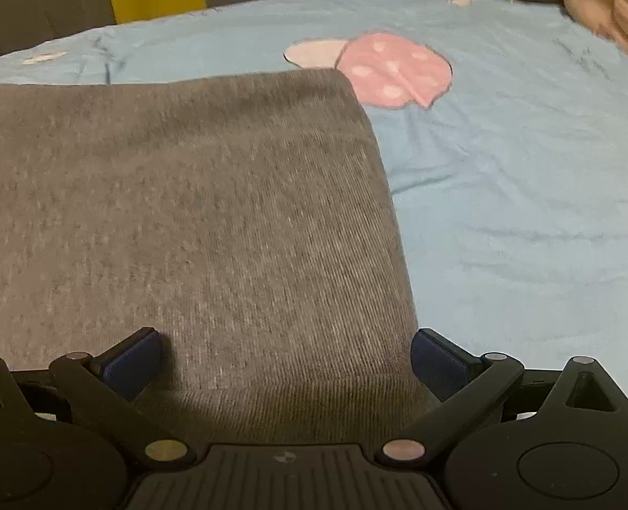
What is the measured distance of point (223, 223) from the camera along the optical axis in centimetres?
18.1

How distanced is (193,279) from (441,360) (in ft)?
0.356

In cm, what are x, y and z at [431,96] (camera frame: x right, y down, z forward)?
(9.2, -12.2, 28.7)

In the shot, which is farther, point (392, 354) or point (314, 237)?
point (314, 237)

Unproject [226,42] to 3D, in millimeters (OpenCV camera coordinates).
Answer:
(-84, -207, 346)

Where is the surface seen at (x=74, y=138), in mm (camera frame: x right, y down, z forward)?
(-140, -68, 198)

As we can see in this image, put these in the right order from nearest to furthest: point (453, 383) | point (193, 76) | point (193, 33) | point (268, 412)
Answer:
point (453, 383) → point (268, 412) → point (193, 76) → point (193, 33)

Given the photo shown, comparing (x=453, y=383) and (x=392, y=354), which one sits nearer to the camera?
(x=453, y=383)

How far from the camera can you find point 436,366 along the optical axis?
0.112 meters

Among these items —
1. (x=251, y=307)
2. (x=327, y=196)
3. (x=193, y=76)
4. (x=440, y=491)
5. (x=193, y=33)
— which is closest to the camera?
(x=440, y=491)

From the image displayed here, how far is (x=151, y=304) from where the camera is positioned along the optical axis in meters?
0.162

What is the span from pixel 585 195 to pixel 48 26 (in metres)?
1.315

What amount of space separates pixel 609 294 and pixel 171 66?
0.380 m

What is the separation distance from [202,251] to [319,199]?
0.060 m

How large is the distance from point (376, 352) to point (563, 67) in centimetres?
37.6

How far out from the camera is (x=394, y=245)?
18.2 cm

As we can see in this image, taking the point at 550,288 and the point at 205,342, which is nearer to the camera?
the point at 205,342

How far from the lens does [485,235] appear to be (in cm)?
20.8

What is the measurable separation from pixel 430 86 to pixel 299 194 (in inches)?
7.14

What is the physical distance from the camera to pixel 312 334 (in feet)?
0.516

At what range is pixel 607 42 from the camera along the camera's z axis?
0.366m

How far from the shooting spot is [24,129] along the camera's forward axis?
0.198 m

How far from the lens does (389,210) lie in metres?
0.192
